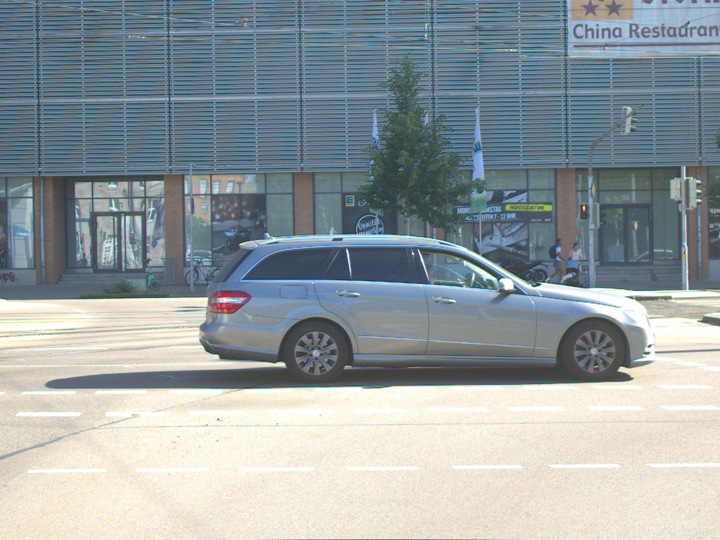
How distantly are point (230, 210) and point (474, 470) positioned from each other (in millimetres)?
53693

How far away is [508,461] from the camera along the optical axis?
1082cm

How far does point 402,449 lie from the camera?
1114 centimetres

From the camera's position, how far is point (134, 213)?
65.7m

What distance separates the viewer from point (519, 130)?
6220 cm

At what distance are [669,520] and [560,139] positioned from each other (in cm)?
5429

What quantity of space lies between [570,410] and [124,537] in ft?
20.8

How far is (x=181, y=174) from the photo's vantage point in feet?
208

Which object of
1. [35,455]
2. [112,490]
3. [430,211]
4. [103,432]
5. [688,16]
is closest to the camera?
[112,490]

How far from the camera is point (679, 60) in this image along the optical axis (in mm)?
61860

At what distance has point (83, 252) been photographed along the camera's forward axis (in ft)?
216

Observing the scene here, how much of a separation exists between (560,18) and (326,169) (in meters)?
11.2

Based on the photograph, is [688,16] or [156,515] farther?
[688,16]

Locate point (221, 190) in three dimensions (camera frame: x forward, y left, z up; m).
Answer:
(63.42, 5.69, 3.24)

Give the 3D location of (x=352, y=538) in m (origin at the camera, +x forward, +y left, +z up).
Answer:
(8.00, 0.04, -1.38)

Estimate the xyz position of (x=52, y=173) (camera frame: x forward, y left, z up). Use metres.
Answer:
(63.62, 12.65, 3.93)

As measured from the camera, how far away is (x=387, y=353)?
15683 mm

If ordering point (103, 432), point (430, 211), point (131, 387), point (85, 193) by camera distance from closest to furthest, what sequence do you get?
point (103, 432) → point (131, 387) → point (430, 211) → point (85, 193)

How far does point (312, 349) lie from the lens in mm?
15579

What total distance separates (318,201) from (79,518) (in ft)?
180

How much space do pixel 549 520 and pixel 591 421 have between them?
4335 millimetres

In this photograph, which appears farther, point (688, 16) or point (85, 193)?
point (85, 193)

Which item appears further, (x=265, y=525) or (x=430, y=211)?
(x=430, y=211)
